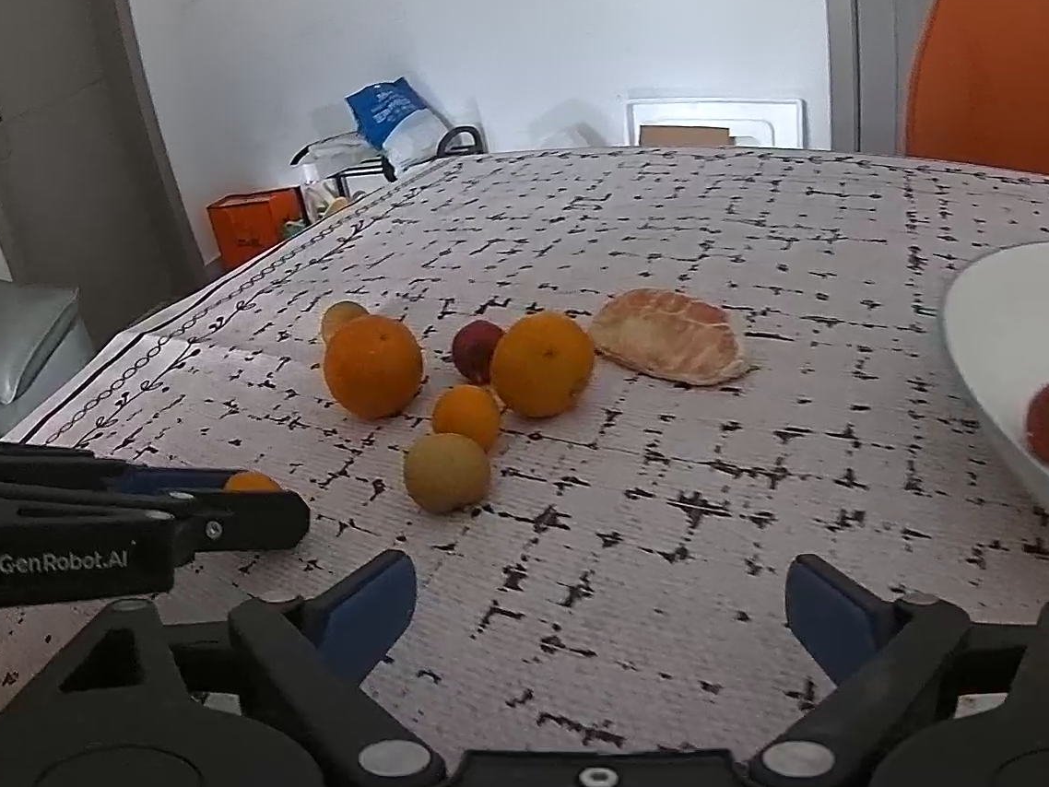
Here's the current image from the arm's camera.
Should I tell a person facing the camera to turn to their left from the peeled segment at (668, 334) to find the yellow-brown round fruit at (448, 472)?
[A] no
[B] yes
[A]
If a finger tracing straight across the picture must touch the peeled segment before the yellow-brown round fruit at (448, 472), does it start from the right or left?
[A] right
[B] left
[A]
